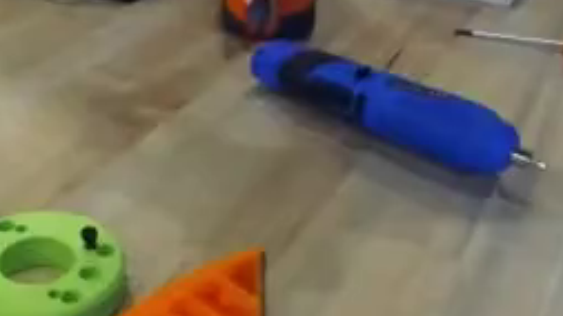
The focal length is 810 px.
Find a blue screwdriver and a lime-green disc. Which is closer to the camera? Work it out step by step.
Blue screwdriver: pixel (430, 121), depth ≈ 53.2 cm
Lime-green disc: pixel (34, 274), depth ≈ 42.8 cm
Depths: 42.8 < 53.2
Closer: lime-green disc
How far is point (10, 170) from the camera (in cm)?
51.0
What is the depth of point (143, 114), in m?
0.580
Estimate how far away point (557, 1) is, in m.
0.831
